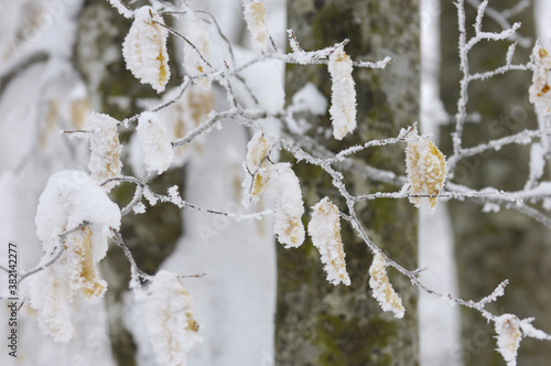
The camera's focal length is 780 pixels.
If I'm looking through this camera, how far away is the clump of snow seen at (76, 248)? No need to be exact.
22 inches

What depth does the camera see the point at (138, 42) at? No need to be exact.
25 inches

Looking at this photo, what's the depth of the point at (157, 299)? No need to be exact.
22 inches

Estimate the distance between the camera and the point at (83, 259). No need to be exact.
23 inches

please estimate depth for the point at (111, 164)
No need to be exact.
24 inches

